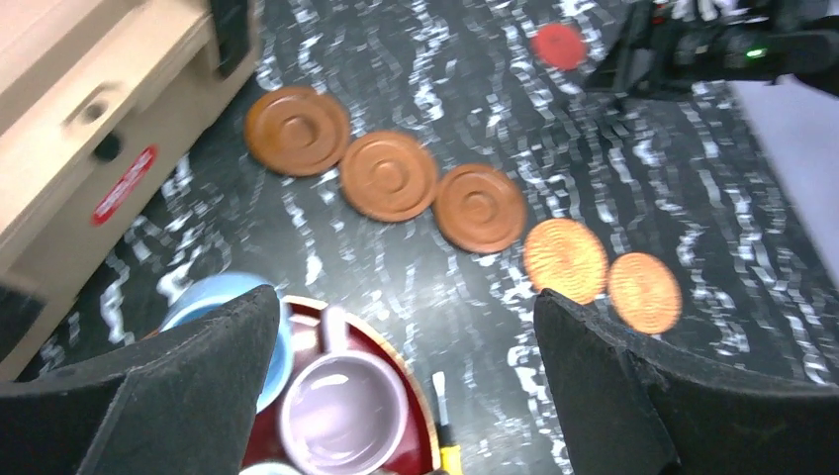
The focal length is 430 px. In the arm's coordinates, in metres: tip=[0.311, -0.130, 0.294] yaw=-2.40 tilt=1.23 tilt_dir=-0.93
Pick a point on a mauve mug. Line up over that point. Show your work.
Mauve mug: at (341, 418)
Spot straight below the gripper: (340, 347)
Gap right in the image ≈ 0.011 m
Gap up in the image ≈ -0.055 m
Image right, in the arm's axes = (cos(yaw), sin(yaw)) = (cos(-2.40), sin(-2.40)) = (-0.737, -0.675)
Image up, in the arm's axes = (-sin(yaw), cos(yaw)) = (0.675, -0.737)
Move = gap right · image right + gap up · image up = 0.011 · (-0.737, -0.675) + (-0.055) · (0.675, -0.737) = (-0.045, 0.033) m
Goal = tip + move = (0.311, -0.130) + (-0.045, 0.033) = (0.266, -0.097) m
Distance to move = √((-0.045)² + 0.033²) = 0.056 m
Already lined up (within 0.02 m)? 0.056 ≥ 0.02, so no
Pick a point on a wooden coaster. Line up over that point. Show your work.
Wooden coaster: at (566, 261)
Spot straight below the gripper: (340, 347)
Gap right in the image ≈ 0.265 m
Gap up in the image ≈ 0.112 m
Image right, in the arm's axes = (cos(yaw), sin(yaw)) = (cos(-2.40), sin(-2.40)) = (-0.737, -0.675)
Image up, in the arm's axes = (-sin(yaw), cos(yaw)) = (0.675, -0.737)
Move = gap right · image right + gap up · image up = 0.265 · (-0.737, -0.675) + 0.112 · (0.675, -0.737) = (-0.120, -0.261) m
Goal = tip + move = (0.311, -0.130) + (-0.120, -0.261) = (0.191, -0.391) m
Distance to move = √((-0.120)² + (-0.261)²) = 0.287 m
Already lined up (within 0.02 m)? 0.287 ≥ 0.02, so no
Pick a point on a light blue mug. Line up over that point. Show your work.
Light blue mug: at (217, 289)
Spot straight below the gripper: (340, 347)
Gap right in the image ≈ -0.096 m
Gap up in the image ≈ 0.039 m
Image right, in the arm's axes = (cos(yaw), sin(yaw)) = (cos(-2.40), sin(-2.40)) = (-0.737, -0.675)
Image up, in the arm's axes = (-sin(yaw), cos(yaw)) = (0.675, -0.737)
Move = gap right · image right + gap up · image up = -0.096 · (-0.737, -0.675) + 0.039 · (0.675, -0.737) = (0.097, 0.036) m
Goal = tip + move = (0.311, -0.130) + (0.097, 0.036) = (0.408, -0.094) m
Distance to move = √(0.097² + 0.036²) = 0.103 m
Already lined up (within 0.02 m)? 0.103 ≥ 0.02, so no
